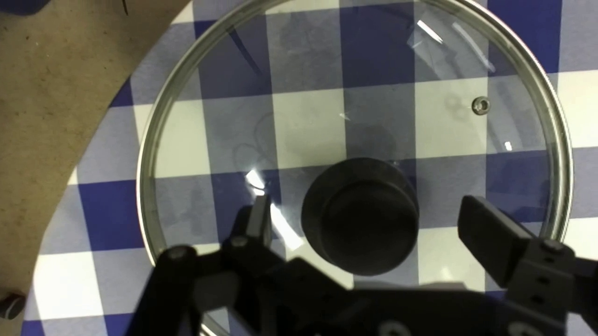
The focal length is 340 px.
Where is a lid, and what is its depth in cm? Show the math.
Position in the image: (316, 83)
Endpoints: (144, 138), (569, 147)
Size in pixels = √((569 − 144)² + (147 − 138)²) = 425 px
True size ≈ 23.8 cm
Distance = focal length × true size ÷ size in pixels = 340 × 23.8 ÷ 425 = 19.0 cm
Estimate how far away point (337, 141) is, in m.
0.198
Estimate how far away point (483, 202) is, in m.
0.147
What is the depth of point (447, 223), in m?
0.206
